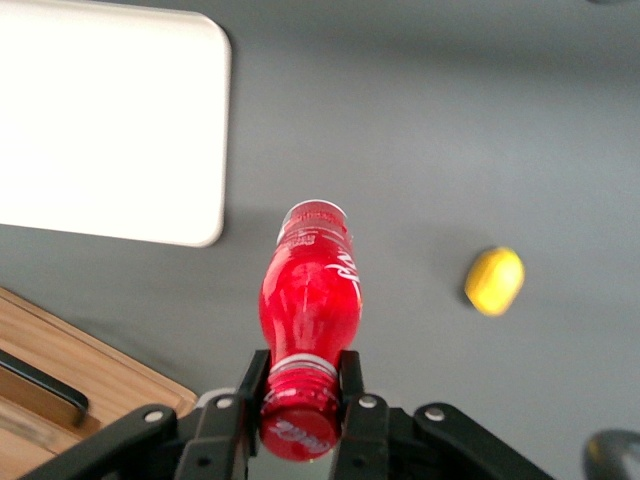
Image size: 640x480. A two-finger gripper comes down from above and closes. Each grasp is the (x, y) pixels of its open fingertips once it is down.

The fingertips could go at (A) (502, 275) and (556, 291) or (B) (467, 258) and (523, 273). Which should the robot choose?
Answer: B

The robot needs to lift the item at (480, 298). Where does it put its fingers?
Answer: [[456, 290], [525, 268]]

